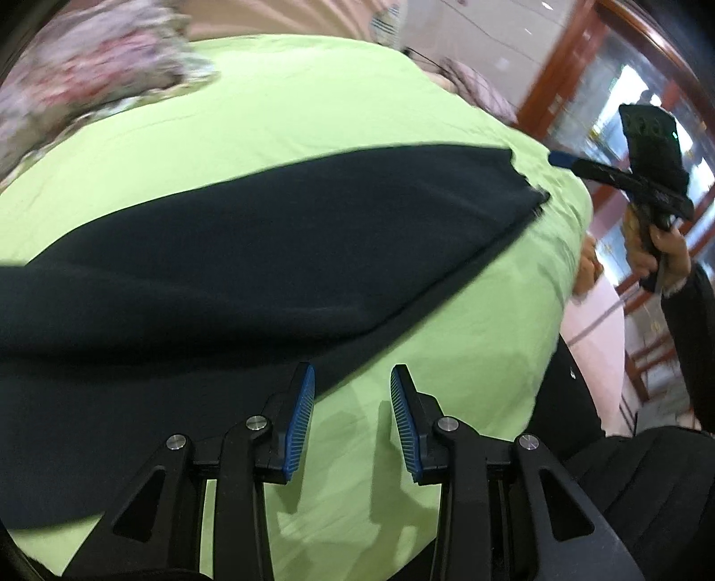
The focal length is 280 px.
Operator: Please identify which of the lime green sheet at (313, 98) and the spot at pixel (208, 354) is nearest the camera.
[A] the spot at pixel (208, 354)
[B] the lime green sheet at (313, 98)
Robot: [A]
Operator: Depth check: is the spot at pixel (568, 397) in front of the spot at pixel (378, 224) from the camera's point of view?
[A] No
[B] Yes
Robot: [A]
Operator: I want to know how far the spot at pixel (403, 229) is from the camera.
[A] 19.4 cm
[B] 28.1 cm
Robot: [A]
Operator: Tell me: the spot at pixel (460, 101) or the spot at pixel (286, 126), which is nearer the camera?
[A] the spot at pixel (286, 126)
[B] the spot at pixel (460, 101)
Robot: [A]
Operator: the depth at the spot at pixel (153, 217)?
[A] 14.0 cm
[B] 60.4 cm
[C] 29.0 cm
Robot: [A]
